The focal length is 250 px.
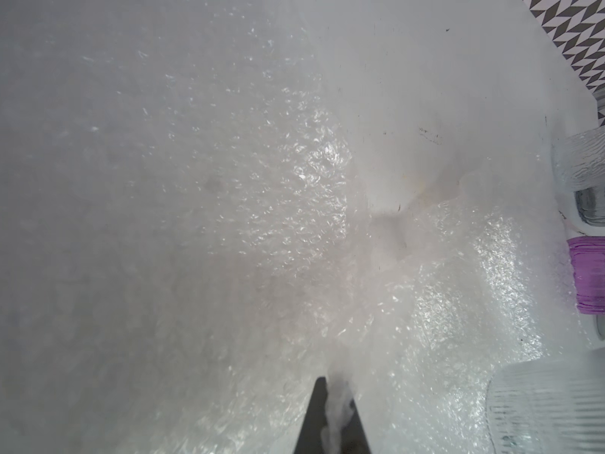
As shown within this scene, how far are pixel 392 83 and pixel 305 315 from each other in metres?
0.202

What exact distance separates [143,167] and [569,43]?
0.736 m

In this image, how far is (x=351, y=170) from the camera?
0.619ft

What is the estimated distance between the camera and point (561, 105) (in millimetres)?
446

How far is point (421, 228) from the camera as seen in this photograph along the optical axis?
21.4cm

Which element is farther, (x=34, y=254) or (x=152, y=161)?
(x=152, y=161)

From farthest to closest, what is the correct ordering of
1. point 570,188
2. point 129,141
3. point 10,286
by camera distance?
point 570,188, point 129,141, point 10,286

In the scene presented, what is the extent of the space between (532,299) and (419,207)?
0.204 meters

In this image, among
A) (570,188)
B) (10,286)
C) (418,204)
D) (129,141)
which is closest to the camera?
(10,286)

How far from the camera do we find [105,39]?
12.4 cm

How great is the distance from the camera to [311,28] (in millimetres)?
189

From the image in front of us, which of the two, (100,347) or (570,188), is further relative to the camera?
(570,188)

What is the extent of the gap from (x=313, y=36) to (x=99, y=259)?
7.44 inches

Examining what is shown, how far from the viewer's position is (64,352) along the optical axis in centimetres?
10.2

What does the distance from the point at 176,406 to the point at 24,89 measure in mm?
141

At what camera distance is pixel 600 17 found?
1.428 feet

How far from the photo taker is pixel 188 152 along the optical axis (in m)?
0.128

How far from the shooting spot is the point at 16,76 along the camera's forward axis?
10.7 cm

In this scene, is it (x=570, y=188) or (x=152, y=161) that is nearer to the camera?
(x=152, y=161)

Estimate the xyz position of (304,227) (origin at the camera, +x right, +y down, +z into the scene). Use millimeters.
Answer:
(2, 1, 159)

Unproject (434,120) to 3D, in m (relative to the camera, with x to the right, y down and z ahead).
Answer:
(0.132, -0.099, 0.253)

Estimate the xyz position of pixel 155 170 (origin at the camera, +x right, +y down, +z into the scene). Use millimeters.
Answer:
(-71, -26, 126)

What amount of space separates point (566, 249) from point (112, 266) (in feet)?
1.784
